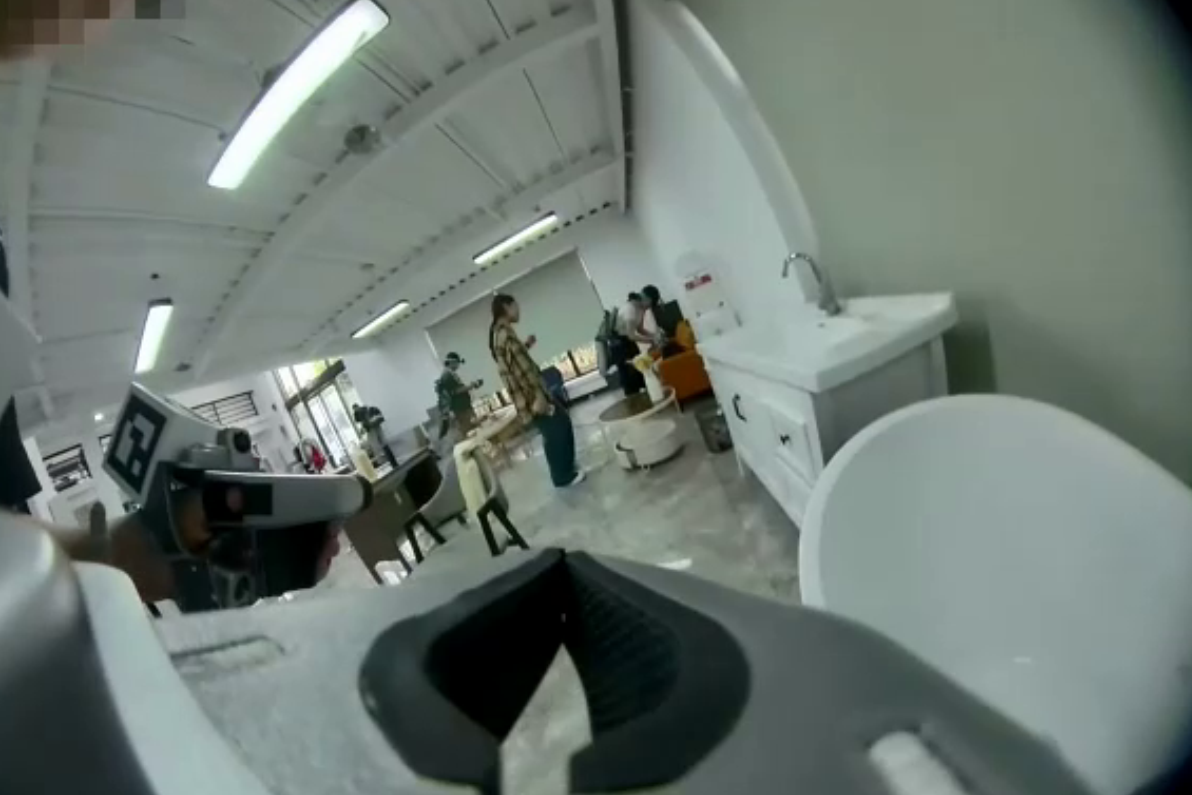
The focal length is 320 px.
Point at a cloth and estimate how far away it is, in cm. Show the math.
Pixel: (520, 374)
Opposite edges: (497, 327), (539, 412)
Size in the image = √((539 − 497)² + (412 − 327)²) = 95 px
Real size ≈ 74.6 cm
Distance from the camera = focal length × real size ÷ size in the image = 320 × 74.6 ÷ 95 = 251.3 cm
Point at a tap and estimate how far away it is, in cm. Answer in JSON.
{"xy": [830, 302], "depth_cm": 96.9}
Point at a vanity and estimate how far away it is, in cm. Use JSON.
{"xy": [800, 386], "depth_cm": 66.5}
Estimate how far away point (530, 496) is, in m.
2.752
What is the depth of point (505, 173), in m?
3.052
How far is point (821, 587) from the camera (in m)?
0.327
